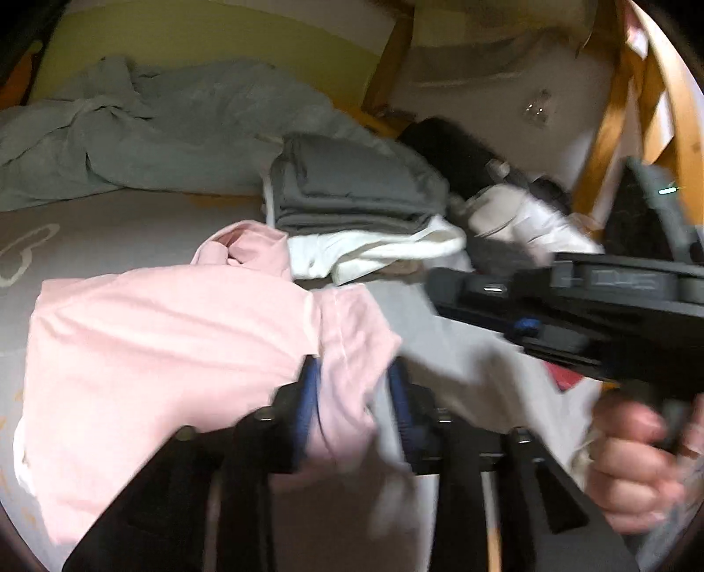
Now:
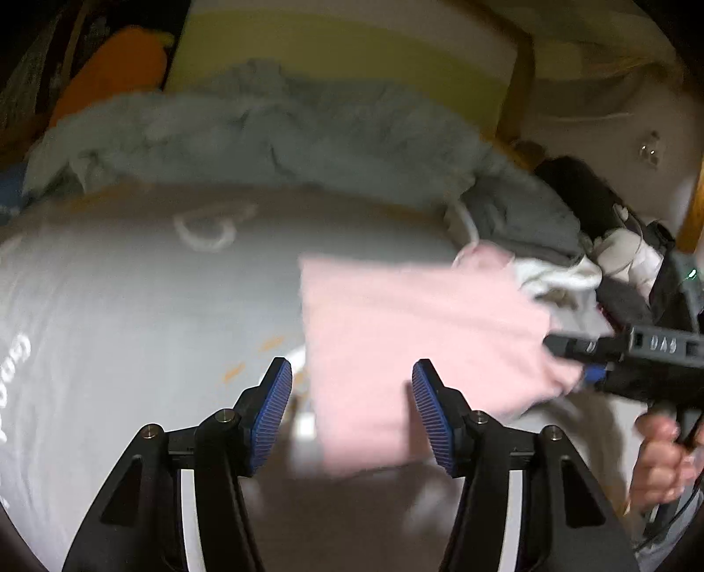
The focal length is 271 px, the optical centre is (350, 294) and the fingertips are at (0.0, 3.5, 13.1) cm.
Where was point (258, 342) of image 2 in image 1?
[14, 391]
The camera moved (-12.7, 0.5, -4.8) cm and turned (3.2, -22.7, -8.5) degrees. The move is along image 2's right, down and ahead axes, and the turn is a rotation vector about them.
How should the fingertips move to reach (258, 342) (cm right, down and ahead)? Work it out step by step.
Match in image 1: (14, 391)
Lens distortion: too large to triangulate
Depth by eye ~ 17.4 cm
Right of the camera ~ -6.3 cm
Down from the camera ~ 3.2 cm
From the fingertips = (right, down, depth) - fingertips = (-6.3, 3.2, 17.4) - (0.0, 3.5, 13.1) = (-6.3, -0.3, 4.3) cm
If I closed now, would that point be between the fingertips? no
